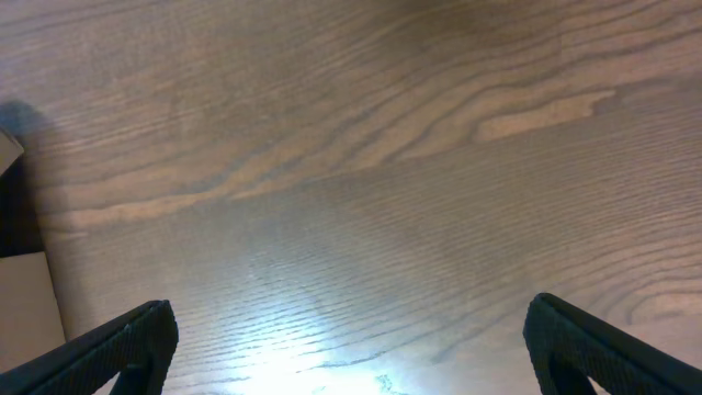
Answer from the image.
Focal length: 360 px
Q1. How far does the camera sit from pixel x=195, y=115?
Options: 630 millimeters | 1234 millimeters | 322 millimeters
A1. 322 millimeters

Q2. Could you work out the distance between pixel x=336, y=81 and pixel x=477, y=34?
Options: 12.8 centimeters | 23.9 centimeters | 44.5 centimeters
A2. 12.8 centimeters

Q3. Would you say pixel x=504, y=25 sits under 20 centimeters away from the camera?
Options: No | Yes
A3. No

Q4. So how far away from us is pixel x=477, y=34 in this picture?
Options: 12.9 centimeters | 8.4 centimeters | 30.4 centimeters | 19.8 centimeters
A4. 30.4 centimeters

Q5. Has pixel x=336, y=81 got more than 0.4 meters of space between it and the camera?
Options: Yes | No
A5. No

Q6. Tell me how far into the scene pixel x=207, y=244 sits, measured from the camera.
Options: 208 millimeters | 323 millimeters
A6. 323 millimeters

